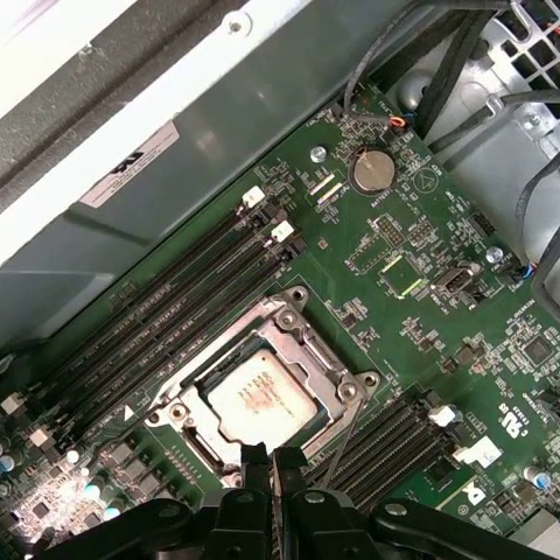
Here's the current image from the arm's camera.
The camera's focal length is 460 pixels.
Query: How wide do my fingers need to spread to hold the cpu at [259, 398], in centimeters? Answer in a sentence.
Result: The cpu at [259, 398] has a width of 4.3 centimeters.
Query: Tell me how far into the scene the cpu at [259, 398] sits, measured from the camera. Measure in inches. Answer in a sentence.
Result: From the viewpoint of this photo, the cpu at [259, 398] is 8.7 inches away.
